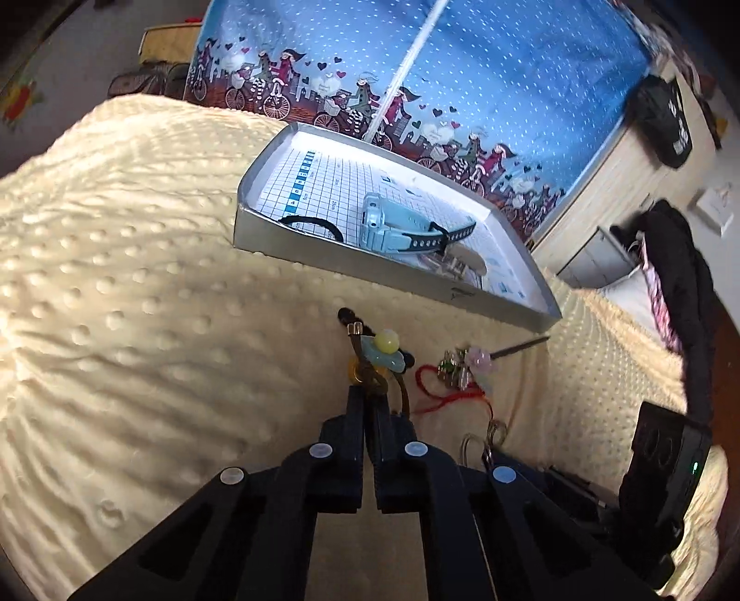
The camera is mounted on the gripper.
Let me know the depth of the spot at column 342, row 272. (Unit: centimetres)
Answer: I'd estimate 20.5 cm.
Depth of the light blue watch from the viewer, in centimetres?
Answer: 21.2 cm.
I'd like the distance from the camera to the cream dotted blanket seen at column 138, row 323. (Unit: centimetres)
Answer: It's roughly 10.6 cm from the lens.
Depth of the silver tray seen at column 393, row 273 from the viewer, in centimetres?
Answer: About 20.8 cm from the camera.
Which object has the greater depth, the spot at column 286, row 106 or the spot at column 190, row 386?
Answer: The spot at column 286, row 106 is deeper.
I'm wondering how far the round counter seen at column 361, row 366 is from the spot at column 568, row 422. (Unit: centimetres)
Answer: I can't tell, because I don't see any round counter.
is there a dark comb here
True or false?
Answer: False
